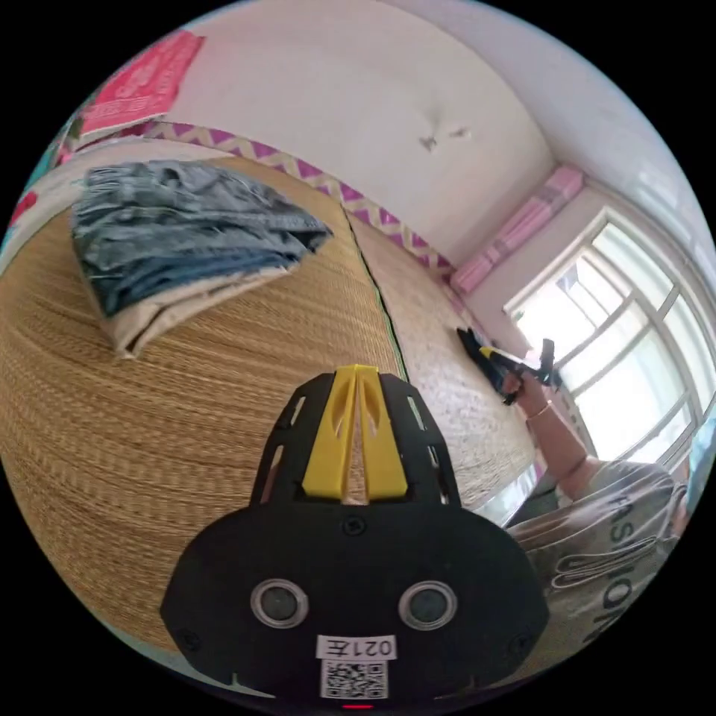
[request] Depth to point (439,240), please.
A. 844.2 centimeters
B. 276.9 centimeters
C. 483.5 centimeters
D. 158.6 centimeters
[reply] B.
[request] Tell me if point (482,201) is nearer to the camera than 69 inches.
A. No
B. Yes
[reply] A.
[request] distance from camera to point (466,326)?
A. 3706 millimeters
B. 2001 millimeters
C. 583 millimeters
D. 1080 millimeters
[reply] B.
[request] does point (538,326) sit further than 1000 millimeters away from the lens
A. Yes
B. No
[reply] A.
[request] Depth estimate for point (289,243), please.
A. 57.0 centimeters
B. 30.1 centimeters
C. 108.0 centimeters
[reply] A.
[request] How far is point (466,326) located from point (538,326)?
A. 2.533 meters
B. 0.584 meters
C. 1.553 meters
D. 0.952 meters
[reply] C.
